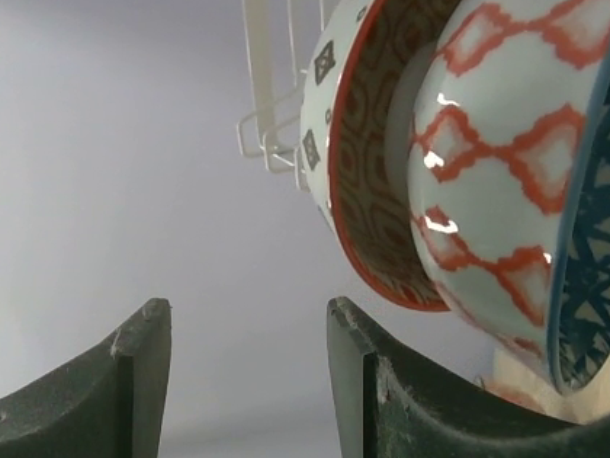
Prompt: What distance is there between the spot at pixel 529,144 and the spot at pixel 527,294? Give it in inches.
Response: About 1 in

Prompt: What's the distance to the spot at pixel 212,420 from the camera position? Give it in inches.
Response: About 35 in

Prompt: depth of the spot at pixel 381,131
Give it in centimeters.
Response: About 14 cm

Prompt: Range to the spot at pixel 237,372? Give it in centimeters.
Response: About 84 cm

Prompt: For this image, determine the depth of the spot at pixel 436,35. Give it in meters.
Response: About 0.14 m

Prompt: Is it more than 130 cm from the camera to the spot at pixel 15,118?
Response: No

